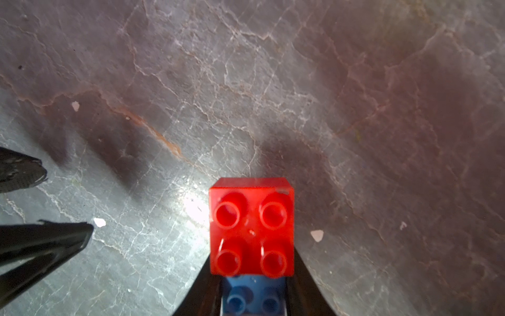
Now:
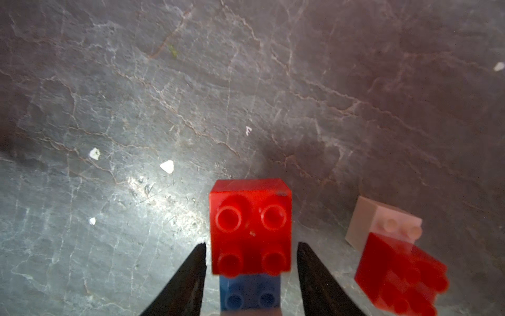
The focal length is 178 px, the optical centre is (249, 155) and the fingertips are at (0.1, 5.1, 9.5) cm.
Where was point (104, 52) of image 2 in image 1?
[295, 118]
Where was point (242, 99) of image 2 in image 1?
[406, 195]
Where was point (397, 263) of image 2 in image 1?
out of view
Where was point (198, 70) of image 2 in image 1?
[374, 159]
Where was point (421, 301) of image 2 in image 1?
out of view
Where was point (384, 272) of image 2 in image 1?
out of view
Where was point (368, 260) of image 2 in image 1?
out of view
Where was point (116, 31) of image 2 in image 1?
[312, 104]
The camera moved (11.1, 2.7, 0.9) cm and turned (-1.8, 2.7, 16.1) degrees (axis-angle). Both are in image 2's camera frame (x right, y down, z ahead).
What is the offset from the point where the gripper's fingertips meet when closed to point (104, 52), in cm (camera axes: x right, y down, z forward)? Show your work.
In image 1: (295, 118)
Lens distortion: small
With the camera's turn undone = (295, 118) rotated by (1.8, -2.7, -16.1) degrees = (274, 102)
Shift in x = 274 − 104 = 170 px
Pixels from centre = 274 − 249 = 25 px
Depth = (focal length × move right − pixels from centre × move ahead) / shift = (178 × 11.1 − 25 × 0.9) / 170 = (1975.8 − 22.5) / 170 = 1953.3 / 170 = 11.5 cm
Right of the camera ≈ -9.5 cm
Down from the camera ≈ -6.2 cm
Offset = (right, down, depth) − fingertips = (-9.5, -6.2, 11.5) − (0.1, 5.1, 9.5) = (-9.6, -11.3, 2.0) cm
Between the fingers? no
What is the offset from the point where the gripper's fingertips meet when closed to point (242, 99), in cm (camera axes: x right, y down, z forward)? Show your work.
In image 1: (406, 195)
Lens distortion: small
With the camera's turn undone = (406, 195) rotated by (1.8, -2.7, -16.1) degrees = (395, 146)
Shift in x = 395 − 242 = 153 px
Pixels from centre = 395 − 249 = 146 px
Depth = (focal length × move right − pixels from centre × move ahead) / shift = (178 × 11.1 − 146 × 0.9) / 153 = (1975.8 − 131.4) / 153 = 1844.4 / 153 = 12.1 cm
Right of the camera ≈ -0.5 cm
Down from the camera ≈ -3.5 cm
Offset = (right, down, depth) − fingertips = (-0.5, -3.5, 12.1) − (0.1, 5.1, 9.5) = (-0.6, -8.6, 2.6) cm
Between the fingers? no
